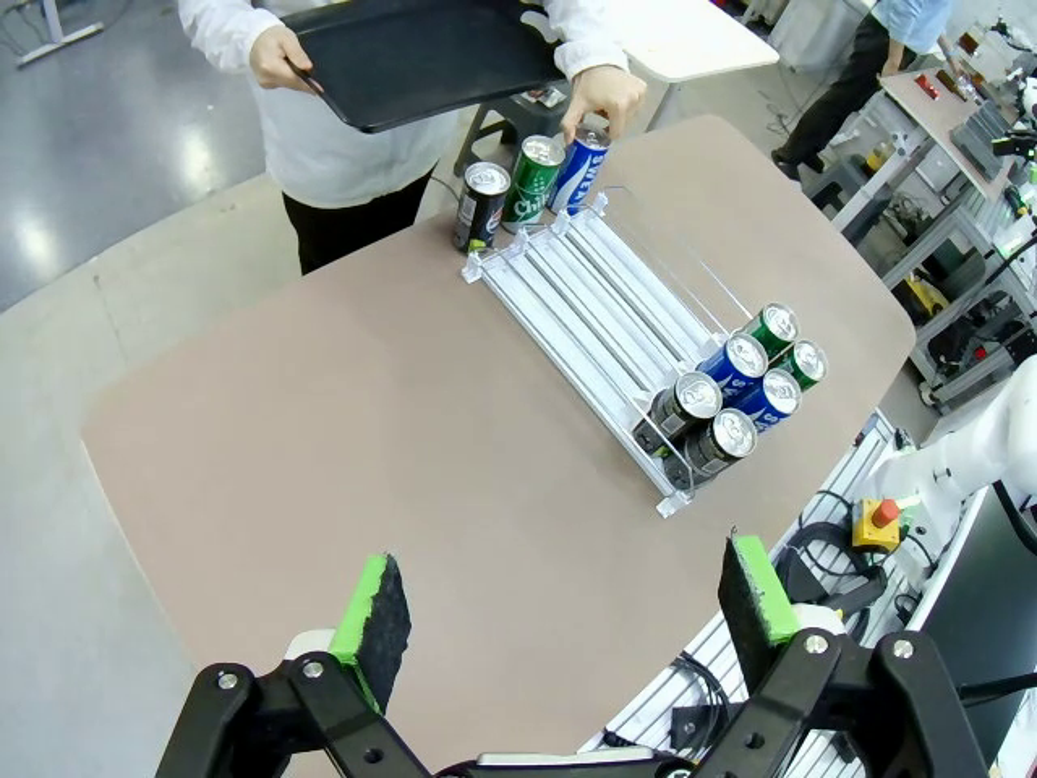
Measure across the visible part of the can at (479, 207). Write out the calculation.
Real size ≈ 4.9 cm
Edges: (459, 204), (500, 211)
Size in the image = √((500 - 459)² + (211 - 204)²) = 42 px
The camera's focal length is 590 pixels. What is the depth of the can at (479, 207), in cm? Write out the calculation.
Distance = focal length × real size / size in the image = 590 × 4.9 / 42 = 68.8 cm
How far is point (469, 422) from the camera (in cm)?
62.8
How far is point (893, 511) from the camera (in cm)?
77.8
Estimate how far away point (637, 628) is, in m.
0.577
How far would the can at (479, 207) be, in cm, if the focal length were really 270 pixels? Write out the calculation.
Distance = focal length × real size / size in the image = 270 × 4.9 / 42 = 31.5 cm
